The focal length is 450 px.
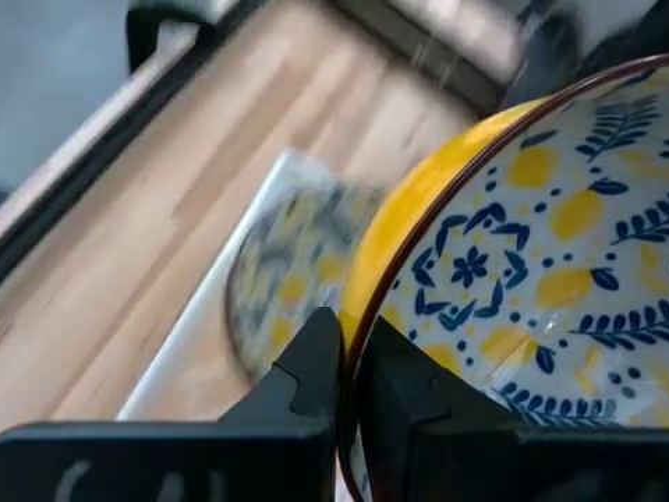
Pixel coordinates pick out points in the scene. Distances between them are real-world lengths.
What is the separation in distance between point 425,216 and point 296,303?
0.152 meters

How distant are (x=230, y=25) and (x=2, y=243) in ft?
1.031

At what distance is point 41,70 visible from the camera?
1.192 meters

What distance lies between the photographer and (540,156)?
123 mm

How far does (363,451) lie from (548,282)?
0.303 feet

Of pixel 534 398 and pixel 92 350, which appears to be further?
pixel 92 350

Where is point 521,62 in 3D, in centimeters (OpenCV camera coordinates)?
(24.8, -25.1, 61.2)

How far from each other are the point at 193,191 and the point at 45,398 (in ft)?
0.697

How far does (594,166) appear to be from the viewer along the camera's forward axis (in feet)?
0.426

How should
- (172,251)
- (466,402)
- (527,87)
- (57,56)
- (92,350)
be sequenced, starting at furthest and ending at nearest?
(57,56) → (527,87) → (172,251) → (92,350) → (466,402)

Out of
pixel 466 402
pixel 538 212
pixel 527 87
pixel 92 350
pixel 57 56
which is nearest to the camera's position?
pixel 466 402

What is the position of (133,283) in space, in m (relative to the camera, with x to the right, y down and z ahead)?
(-0.175, 0.028, 0.381)

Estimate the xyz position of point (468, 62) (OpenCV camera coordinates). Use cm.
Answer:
(17.0, -24.1, 58.5)

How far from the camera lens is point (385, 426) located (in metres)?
0.075

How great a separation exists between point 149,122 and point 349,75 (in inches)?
9.25

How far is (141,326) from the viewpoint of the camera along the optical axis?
1.224 feet

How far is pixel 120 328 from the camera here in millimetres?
367

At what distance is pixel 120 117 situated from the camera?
1.333 ft

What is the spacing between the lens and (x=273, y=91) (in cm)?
48.9

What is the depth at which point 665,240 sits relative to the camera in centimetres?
14.1

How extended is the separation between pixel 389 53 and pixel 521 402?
19.92 inches

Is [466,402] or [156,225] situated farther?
[156,225]

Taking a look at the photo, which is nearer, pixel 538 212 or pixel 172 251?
pixel 538 212
